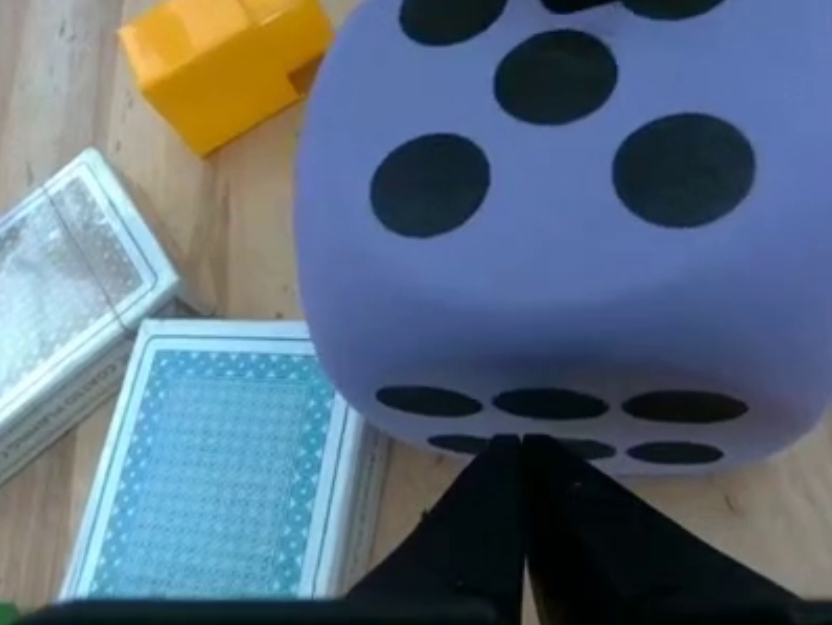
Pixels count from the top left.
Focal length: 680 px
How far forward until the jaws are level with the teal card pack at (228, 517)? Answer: Roughly 0.028 m.
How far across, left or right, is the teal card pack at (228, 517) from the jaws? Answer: 0.059 m to the left to line up with the teal card pack at (228, 517).
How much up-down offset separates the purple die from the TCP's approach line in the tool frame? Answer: 0.047 m up relative to the gripper axis.
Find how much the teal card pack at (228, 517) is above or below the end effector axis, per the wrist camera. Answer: Nudge it 0.031 m down.
